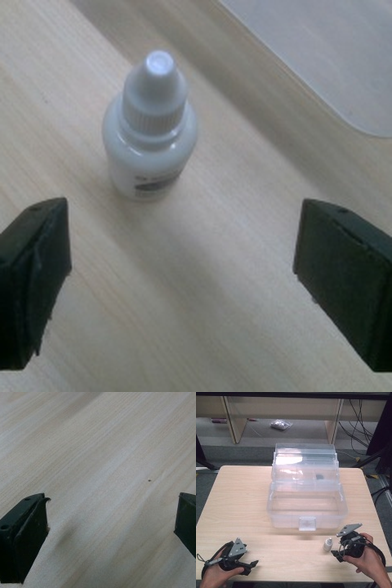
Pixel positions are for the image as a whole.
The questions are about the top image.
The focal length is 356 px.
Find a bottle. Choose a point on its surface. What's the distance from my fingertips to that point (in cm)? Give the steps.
Where the fingertips would meet: at (178, 216), depth ~ 11.2 cm
Bottle: at (150, 126), depth ~ 9.5 cm
Ahead = object depth - fingertip depth = 9.5 - 11.2 = -1.7 cm
Right of the fingertips ~ -0.8 cm
Down from the fingertips ~ -2.5 cm
Total distance = sqrt(ahead**2 + right**2 + down**2) = sqrt((-1.7)**2 + (-0.8)**2 + (-2.5)**2) = 3.1 cm
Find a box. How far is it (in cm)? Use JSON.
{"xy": [374, 56], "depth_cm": 17.9}
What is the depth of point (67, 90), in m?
0.165
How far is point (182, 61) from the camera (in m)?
0.172
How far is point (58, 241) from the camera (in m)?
0.089
